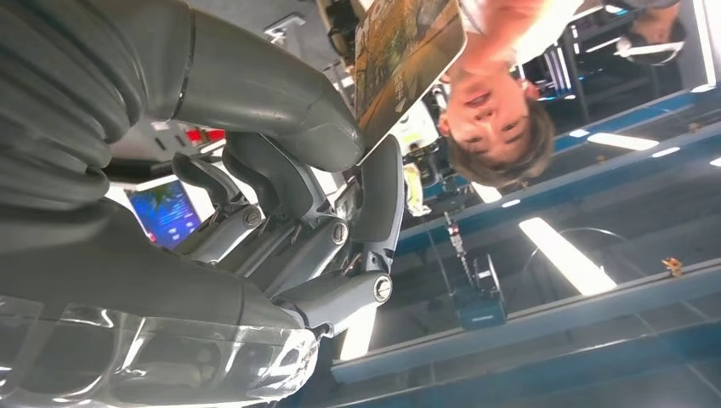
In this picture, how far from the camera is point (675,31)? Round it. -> Roughly 181 centimetres from the viewpoint.
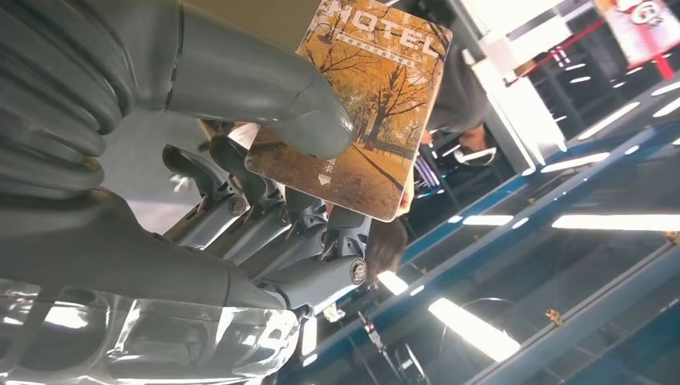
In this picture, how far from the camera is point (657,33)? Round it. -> Roughly 57 centimetres from the viewpoint.
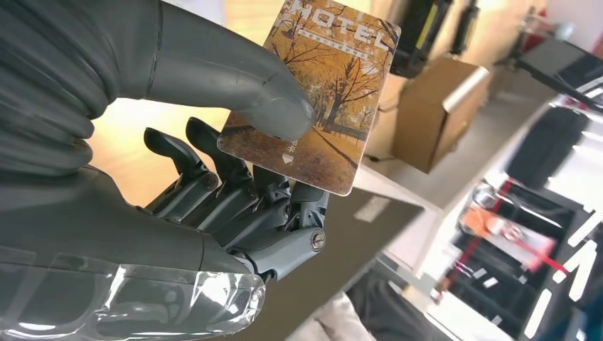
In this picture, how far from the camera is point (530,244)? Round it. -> Roughly 68 centimetres from the viewpoint.
